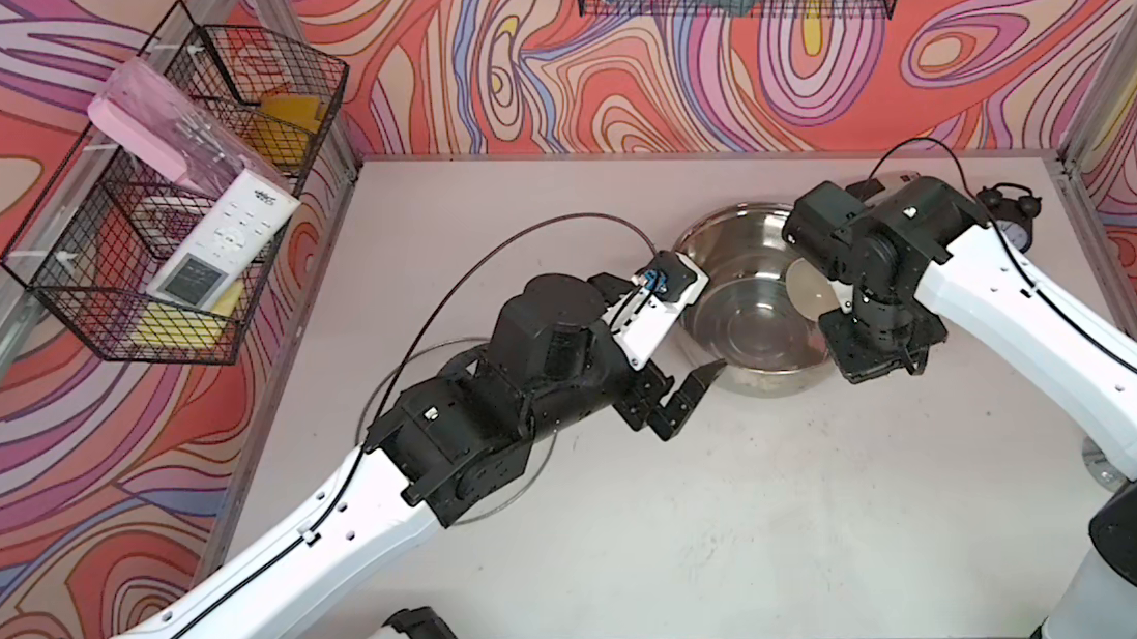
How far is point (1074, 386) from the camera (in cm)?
48.0
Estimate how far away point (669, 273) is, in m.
0.57
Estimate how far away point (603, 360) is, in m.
0.59
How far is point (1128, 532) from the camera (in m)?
0.48
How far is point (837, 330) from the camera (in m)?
0.70
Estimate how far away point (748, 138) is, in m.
1.25
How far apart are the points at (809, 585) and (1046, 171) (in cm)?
76.2
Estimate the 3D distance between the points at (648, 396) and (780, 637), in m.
0.38
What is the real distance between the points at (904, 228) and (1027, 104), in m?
0.80
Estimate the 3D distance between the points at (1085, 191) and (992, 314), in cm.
87.7
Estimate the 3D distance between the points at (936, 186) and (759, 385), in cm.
39.6
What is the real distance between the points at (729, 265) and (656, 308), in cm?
44.6
